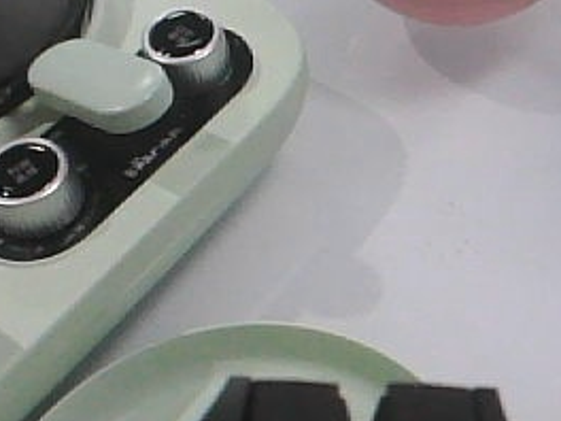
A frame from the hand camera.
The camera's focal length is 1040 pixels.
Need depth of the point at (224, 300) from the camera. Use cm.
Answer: 44
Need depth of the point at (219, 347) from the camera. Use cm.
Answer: 40
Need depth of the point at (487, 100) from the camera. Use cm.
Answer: 48
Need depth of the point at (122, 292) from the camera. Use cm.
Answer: 39
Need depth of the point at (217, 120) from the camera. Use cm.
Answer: 42
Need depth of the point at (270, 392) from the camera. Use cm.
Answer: 11
